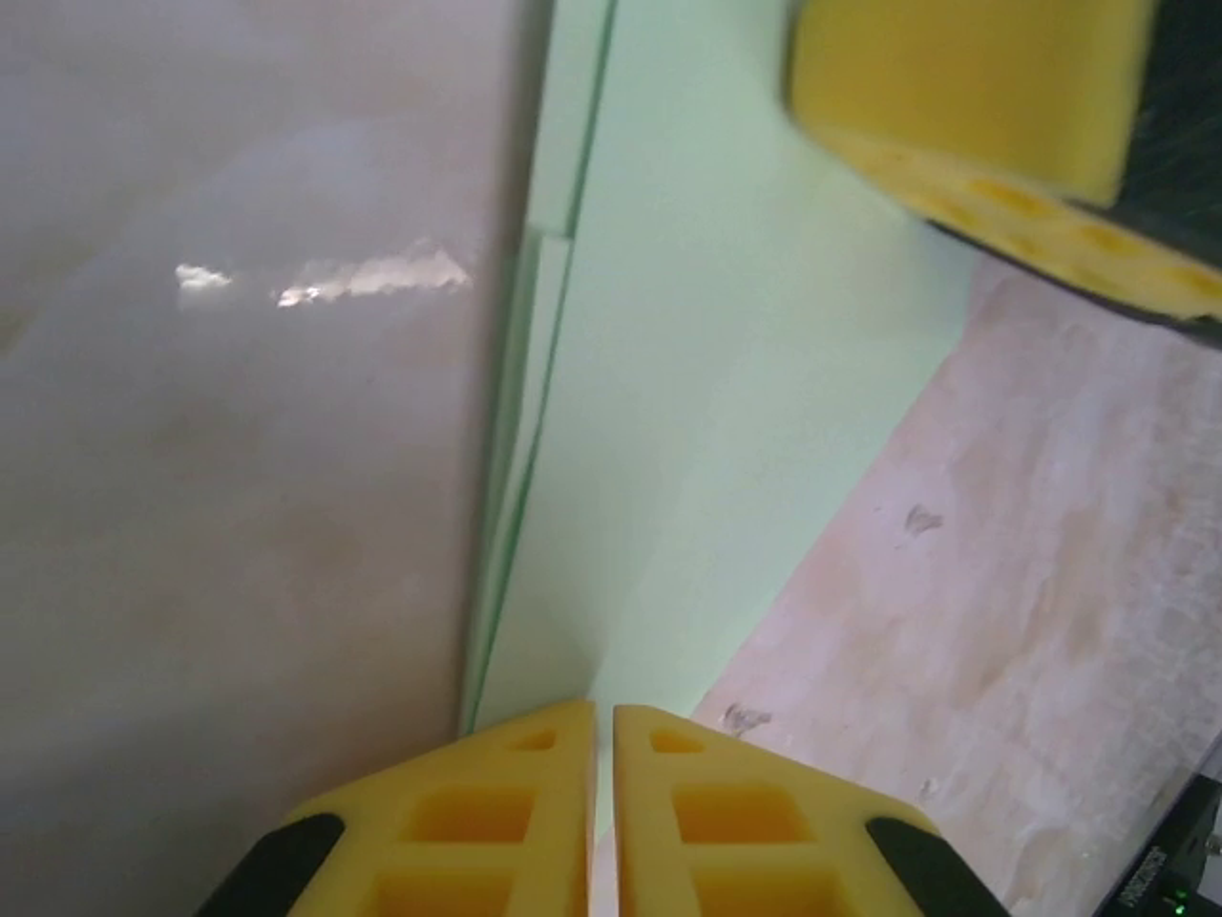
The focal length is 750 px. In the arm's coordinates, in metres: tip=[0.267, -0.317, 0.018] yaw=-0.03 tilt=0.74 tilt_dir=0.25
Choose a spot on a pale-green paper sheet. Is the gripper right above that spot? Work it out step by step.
Pale-green paper sheet: at (745, 314)
Spot straight below the gripper: (583, 724)
Offset right in the picture ≈ 0.026 m
Offset up in the picture ≈ 0.051 m
Picture right, in the arm's axes = (cos(yaw), sin(yaw)) = (cos(-0.03), sin(-0.03)) = (1.000, -0.030)
Picture up, in the arm's axes = (-sin(yaw), cos(yaw)) = (0.030, 1.000)
Move = offset right * picture right + offset up * picture up = 0.026 * (1.000, -0.030) + 0.051 * (0.030, 1.000) = (0.028, 0.050) m
Target = tip + move = (0.267, -0.317) + (0.028, 0.050) = (0.295, -0.267) m
Length of the move = sqrt(0.028^2 + 0.050^2) = 0.057 m
Lined up (within 0.02 m)? 0.057 >= 0.02, so no
